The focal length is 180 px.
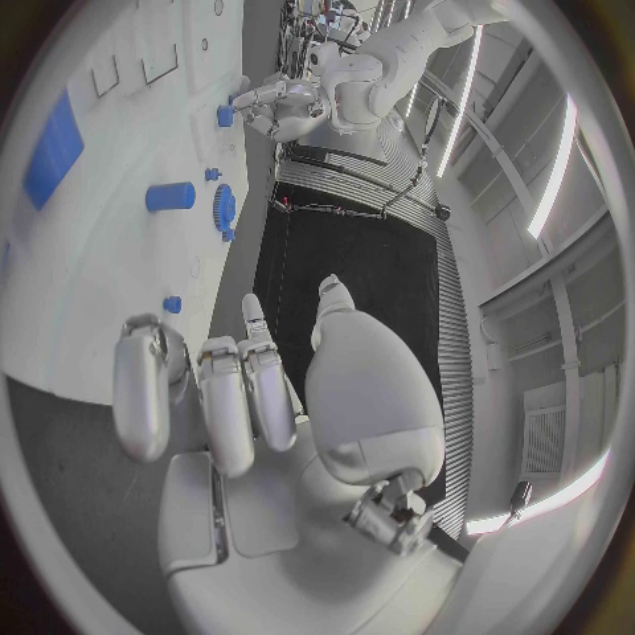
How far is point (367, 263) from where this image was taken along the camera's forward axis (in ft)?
3.93

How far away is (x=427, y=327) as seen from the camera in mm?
1221

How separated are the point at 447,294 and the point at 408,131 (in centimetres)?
235.5

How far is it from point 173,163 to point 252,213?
1.315 ft

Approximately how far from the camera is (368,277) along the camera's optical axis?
1.18 meters

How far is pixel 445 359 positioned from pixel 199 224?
1.71 m

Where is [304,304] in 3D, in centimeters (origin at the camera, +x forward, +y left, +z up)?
(109.4, 4.1, 5.9)

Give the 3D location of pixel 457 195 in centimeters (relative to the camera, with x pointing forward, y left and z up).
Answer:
(197.2, -225.1, 151.3)

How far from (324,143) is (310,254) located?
0.62 meters

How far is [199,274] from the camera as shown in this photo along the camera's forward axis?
217 mm

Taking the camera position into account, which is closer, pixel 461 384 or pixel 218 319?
pixel 218 319

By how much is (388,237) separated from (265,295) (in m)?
0.99

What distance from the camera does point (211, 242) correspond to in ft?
0.79

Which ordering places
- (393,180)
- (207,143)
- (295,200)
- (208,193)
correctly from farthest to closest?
(393,180)
(295,200)
(208,193)
(207,143)

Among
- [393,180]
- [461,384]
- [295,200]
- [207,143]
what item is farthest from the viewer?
[393,180]

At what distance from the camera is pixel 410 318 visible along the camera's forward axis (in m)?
1.20

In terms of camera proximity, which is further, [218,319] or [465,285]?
[465,285]

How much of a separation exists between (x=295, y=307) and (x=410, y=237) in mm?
1086

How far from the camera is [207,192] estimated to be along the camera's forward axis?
196mm

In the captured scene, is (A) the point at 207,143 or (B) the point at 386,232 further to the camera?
(B) the point at 386,232

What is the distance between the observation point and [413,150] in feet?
6.35

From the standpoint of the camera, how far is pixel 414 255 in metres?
1.30

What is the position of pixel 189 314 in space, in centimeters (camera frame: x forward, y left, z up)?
(20.0, 15.7, 0.3)
